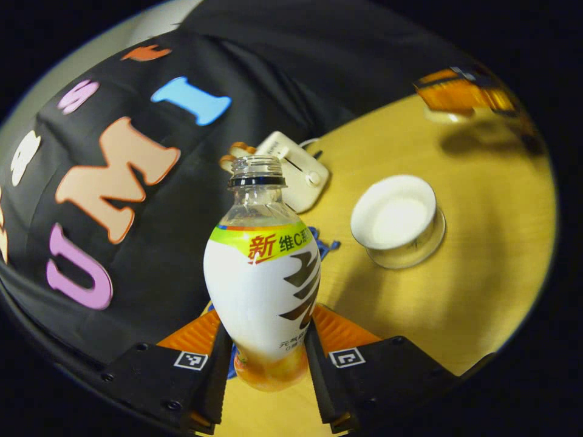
Between the spot at [274, 240] and the spot at [236, 124], the greater distance from the camera belongs to the spot at [236, 124].
Between the spot at [364, 346] and the spot at [426, 186], the greater distance from the camera belongs to the spot at [426, 186].
Between the spot at [284, 362] and the spot at [169, 202], the greater distance from the camera belongs to the spot at [169, 202].
